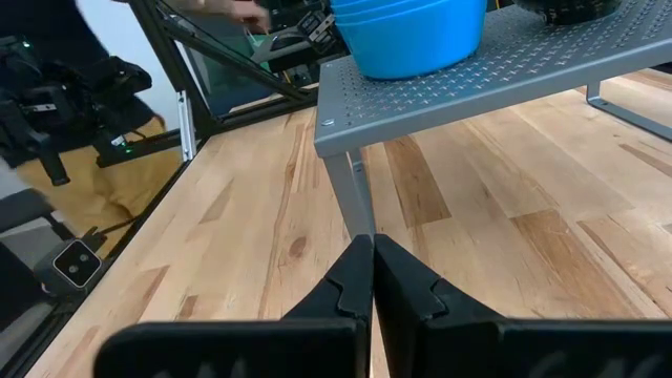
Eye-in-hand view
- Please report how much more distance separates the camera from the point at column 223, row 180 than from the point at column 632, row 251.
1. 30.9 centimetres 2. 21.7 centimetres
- 1
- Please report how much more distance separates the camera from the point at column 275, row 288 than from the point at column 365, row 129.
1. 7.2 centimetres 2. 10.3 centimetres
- 2
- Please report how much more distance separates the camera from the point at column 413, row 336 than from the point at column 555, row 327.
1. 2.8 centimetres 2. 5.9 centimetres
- 1
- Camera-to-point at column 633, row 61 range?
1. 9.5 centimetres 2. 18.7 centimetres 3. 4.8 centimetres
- 2
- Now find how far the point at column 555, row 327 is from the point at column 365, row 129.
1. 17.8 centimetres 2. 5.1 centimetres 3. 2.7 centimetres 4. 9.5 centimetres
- 1
